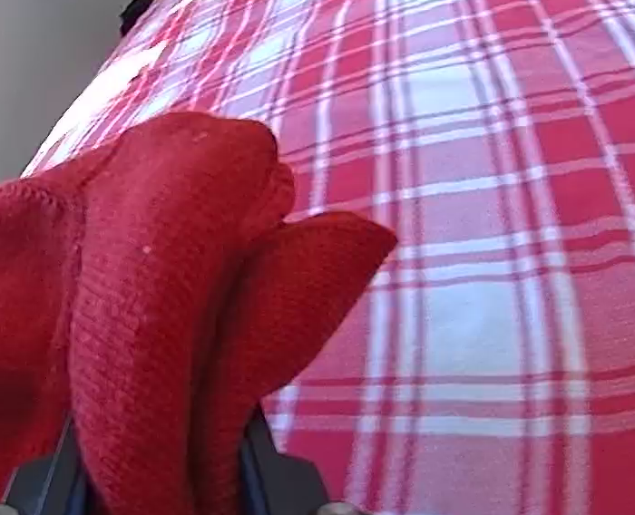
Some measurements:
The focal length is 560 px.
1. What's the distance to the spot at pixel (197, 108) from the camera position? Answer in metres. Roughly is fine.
About 0.50 metres.
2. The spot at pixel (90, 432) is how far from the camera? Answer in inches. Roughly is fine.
I'd estimate 3 inches.
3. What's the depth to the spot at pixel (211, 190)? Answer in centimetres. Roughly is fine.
Roughly 13 centimetres.
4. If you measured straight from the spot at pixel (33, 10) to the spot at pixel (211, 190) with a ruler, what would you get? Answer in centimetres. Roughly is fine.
195 centimetres
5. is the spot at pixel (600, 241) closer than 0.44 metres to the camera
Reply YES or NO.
YES
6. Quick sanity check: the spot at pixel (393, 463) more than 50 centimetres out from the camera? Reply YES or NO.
NO
